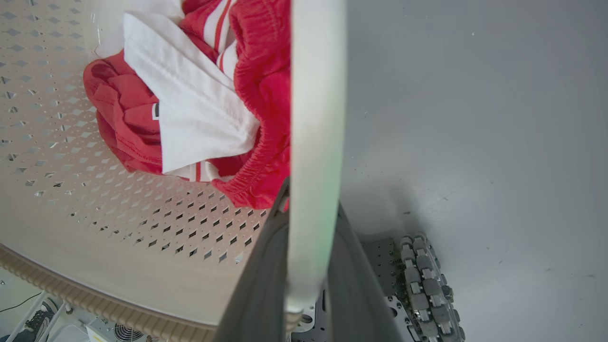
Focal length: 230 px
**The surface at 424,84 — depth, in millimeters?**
384 millimeters.

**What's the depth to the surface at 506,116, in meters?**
0.37 meters.

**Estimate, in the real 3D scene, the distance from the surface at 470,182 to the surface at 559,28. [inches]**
10 inches.

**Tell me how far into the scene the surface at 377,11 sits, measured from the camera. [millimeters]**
365 millimeters.

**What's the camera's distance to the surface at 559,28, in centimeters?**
31 centimeters.

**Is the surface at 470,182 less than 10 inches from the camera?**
No.

